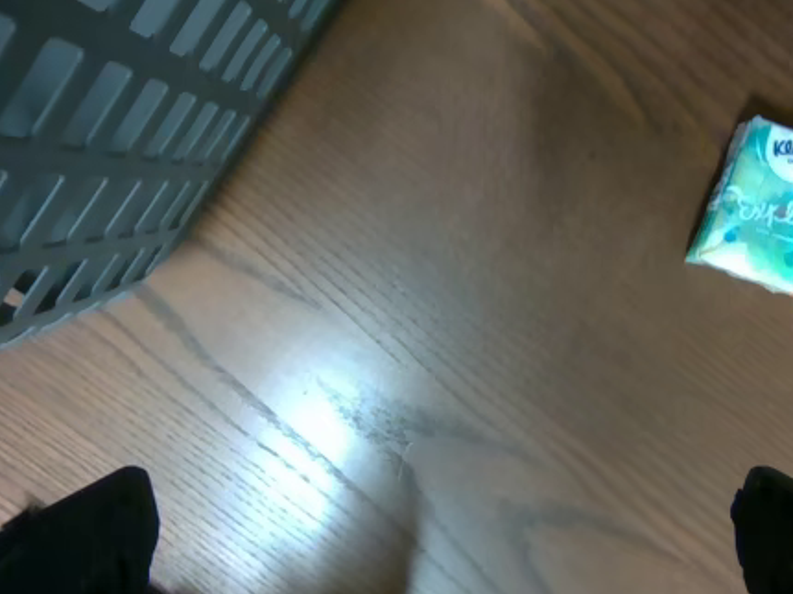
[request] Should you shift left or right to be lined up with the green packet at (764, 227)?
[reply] right
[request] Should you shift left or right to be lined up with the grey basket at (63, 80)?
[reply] left
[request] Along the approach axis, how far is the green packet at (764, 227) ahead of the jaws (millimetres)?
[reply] 198 mm
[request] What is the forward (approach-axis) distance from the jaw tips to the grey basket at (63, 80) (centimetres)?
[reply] 8.9 cm
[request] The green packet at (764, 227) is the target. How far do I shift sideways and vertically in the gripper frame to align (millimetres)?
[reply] 155 mm to the right and 25 mm down
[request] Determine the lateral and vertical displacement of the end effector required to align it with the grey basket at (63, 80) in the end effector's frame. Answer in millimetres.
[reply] 96 mm to the left and 54 mm up
